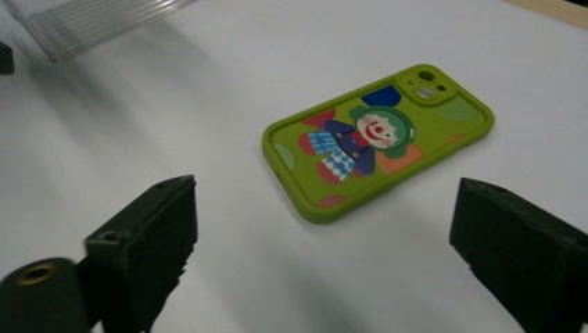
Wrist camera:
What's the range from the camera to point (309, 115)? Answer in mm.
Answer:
Around 207 mm
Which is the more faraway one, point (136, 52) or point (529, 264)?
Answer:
Point (136, 52)
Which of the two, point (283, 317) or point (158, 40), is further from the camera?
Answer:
Point (158, 40)
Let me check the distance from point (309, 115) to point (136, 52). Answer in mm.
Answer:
Around 180 mm
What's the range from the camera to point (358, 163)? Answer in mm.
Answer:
Around 185 mm
